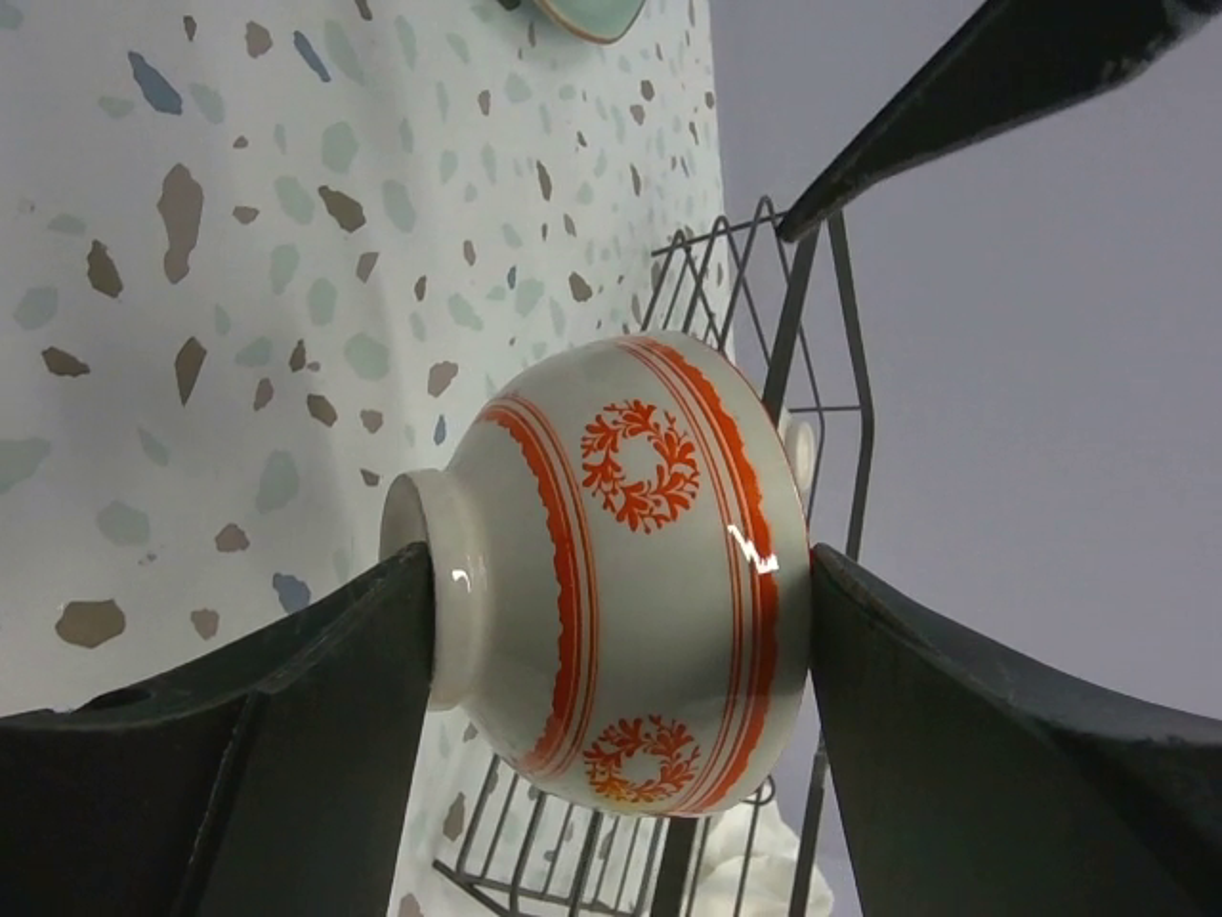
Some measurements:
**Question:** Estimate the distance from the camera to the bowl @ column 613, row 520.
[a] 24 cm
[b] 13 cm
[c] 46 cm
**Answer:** b

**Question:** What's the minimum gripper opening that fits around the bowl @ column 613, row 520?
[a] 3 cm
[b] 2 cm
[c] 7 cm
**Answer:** c

